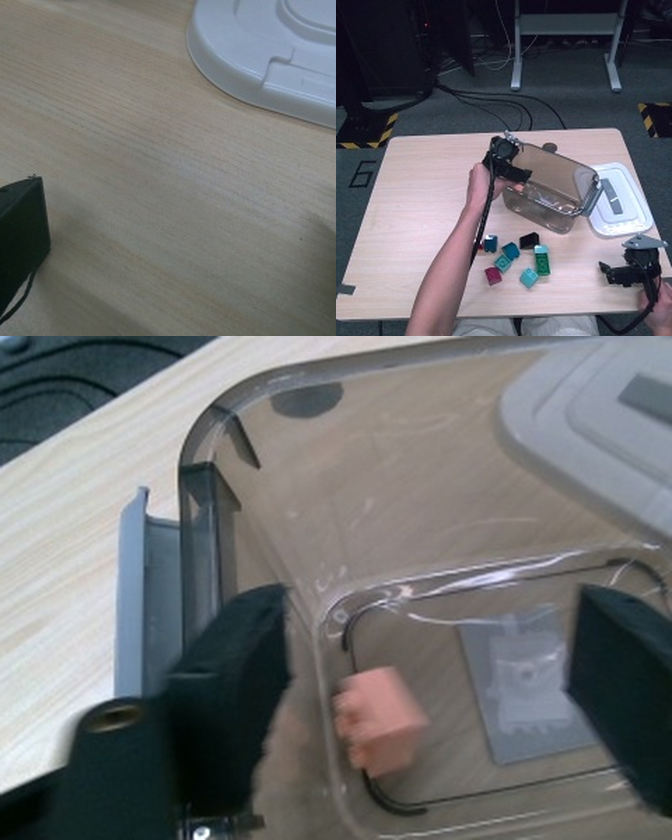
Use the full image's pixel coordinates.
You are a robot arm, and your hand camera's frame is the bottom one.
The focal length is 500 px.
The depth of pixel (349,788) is 22.2 centimetres.
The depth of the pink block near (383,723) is 19.9 centimetres.
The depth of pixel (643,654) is 7.3 centimetres.
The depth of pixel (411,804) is 21.5 centimetres.
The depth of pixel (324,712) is 23.8 centimetres.
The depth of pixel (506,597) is 25.0 centimetres.
